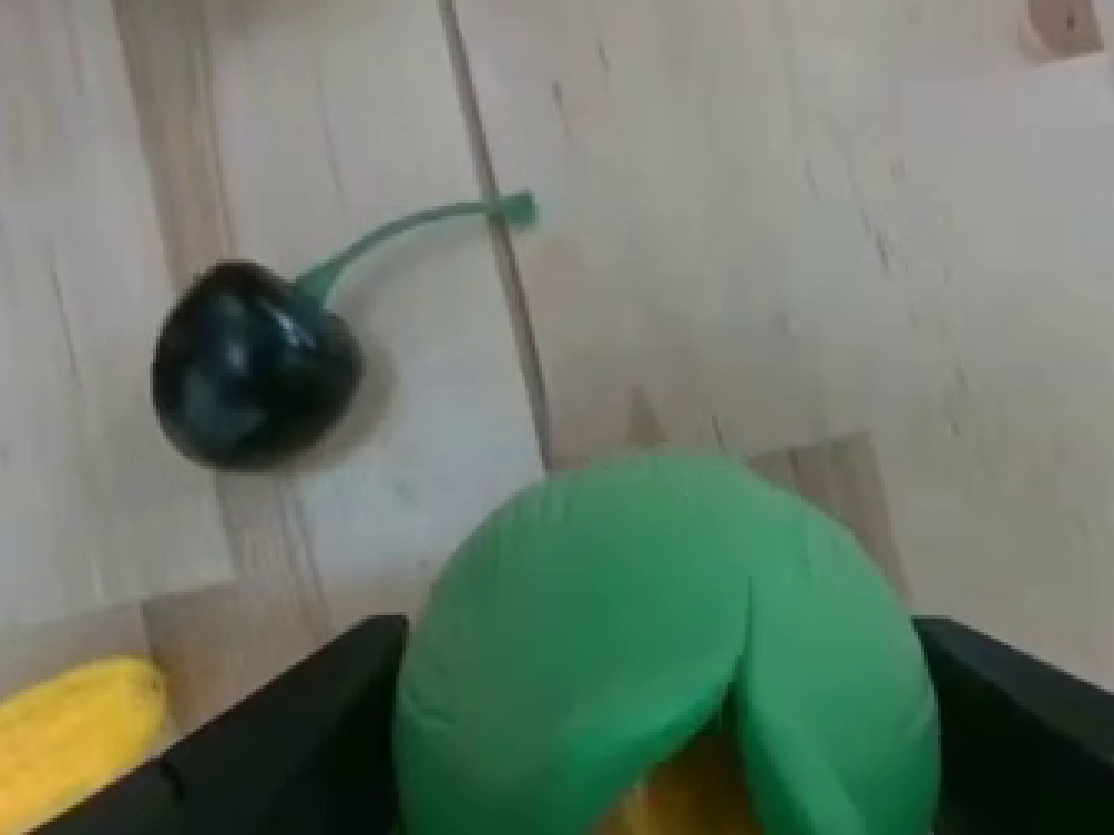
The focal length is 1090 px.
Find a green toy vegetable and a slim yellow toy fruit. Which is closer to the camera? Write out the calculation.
Green toy vegetable: at (666, 617), depth: about 8.0 cm
Slim yellow toy fruit: at (14, 766), depth: about 13.3 cm
Compare the depths: 8.0 < 13.3
Answer: green toy vegetable
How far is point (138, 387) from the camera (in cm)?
14.6
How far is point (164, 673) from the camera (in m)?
0.14
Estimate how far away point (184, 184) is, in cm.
14.7
